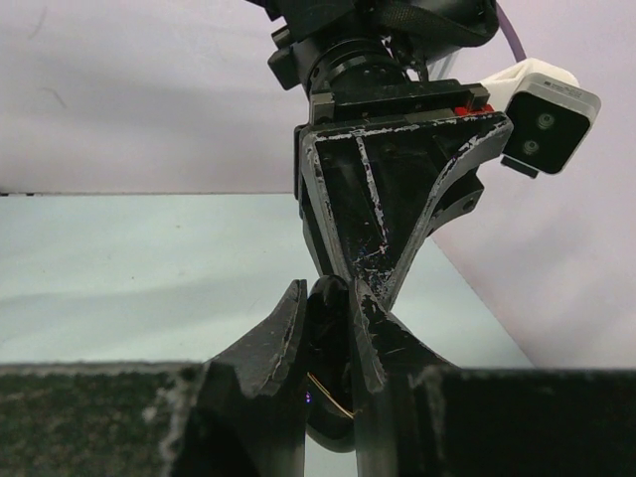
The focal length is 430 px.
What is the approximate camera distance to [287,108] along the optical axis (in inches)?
28.92

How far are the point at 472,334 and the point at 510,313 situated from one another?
78mm

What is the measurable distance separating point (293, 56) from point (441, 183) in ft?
0.45

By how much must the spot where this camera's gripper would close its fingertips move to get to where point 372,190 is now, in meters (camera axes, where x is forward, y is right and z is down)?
(0.032, 0.019, -0.038)

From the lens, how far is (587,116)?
0.21 metres

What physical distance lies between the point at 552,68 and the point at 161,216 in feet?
1.84

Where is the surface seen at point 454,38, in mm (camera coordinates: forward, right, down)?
(248, 80, -118)

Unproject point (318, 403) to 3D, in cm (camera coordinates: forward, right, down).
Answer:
(14.0, 0.0, 5.4)

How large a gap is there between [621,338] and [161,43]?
724mm

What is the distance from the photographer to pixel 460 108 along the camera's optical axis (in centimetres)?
20.9

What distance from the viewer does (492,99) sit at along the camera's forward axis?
0.22 meters

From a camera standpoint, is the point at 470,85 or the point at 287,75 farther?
the point at 287,75

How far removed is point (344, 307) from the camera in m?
0.14

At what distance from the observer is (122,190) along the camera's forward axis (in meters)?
0.73

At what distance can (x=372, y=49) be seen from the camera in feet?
0.78

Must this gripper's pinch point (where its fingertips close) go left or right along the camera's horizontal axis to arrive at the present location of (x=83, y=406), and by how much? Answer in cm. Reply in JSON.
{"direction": "left", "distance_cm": 2.2}

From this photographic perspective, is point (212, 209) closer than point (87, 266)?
No

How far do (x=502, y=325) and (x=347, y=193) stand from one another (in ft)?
1.97

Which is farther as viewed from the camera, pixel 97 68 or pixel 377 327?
pixel 97 68

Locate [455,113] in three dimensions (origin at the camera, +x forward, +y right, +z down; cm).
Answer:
(20.8, 6.8, -6.1)

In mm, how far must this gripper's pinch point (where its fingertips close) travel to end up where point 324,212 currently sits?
38

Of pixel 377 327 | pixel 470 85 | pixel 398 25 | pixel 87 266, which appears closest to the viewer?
pixel 377 327

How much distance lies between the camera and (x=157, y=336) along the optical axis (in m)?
0.50

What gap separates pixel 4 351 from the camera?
435 millimetres

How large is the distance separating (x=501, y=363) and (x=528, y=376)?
0.66 meters

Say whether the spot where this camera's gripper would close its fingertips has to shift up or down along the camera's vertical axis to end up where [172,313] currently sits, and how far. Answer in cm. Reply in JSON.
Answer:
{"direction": "down", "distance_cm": 7.4}

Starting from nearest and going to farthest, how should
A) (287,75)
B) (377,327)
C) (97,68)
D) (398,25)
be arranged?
(377,327) → (398,25) → (287,75) → (97,68)
